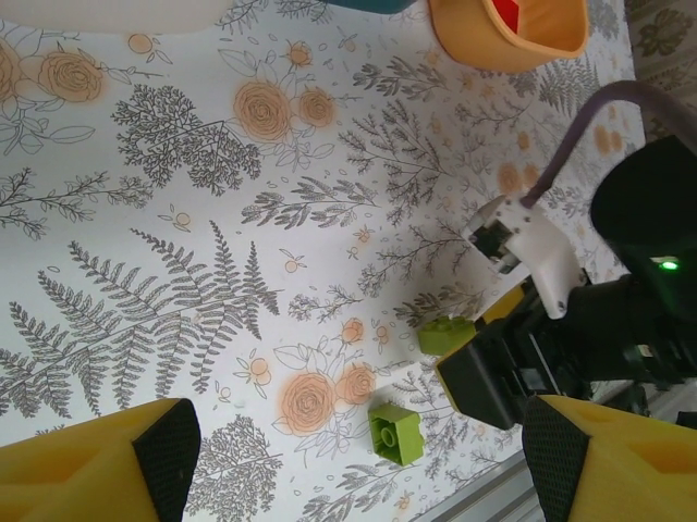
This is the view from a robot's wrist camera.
Input: Estimate depth: the spot at pixel <252, 137>. Roughly is fine.
Output: Approx. 272 millimetres
Input: please estimate depth for the spot at pixel <296, 413>
Roughly is fine.
Output: Approx. 274 millimetres
Input: How far away does the spot at pixel <95, 115> sit from the point where this was shot? Roughly is fine.
Output: Approx. 223 millimetres
Input: Based on this photo, what's the distance between the spot at pixel <604, 413> and the spot at pixel <252, 137>? Roughly is fine.
Output: Approx. 248 millimetres
Input: What is the Euclidean distance between the spot at pixel <52, 374> and the spot at pixel <673, 336>? Roughly is fine.
Output: Approx. 303 millimetres
